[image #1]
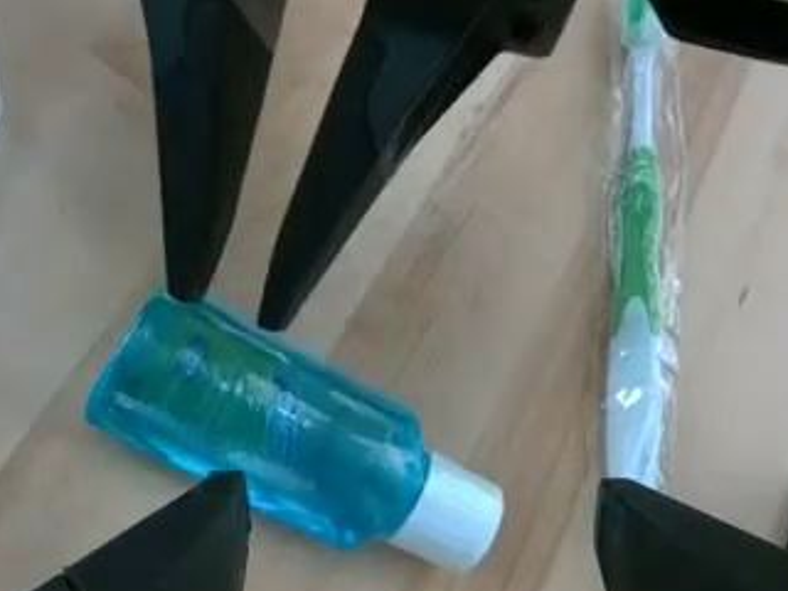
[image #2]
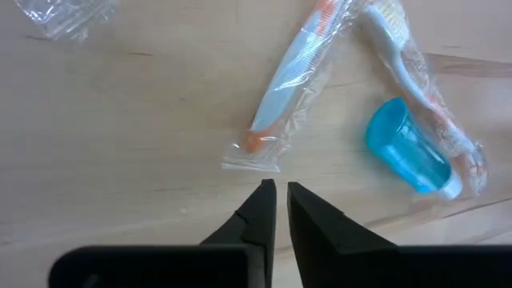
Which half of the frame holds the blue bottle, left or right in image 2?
Right

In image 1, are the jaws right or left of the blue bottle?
Right

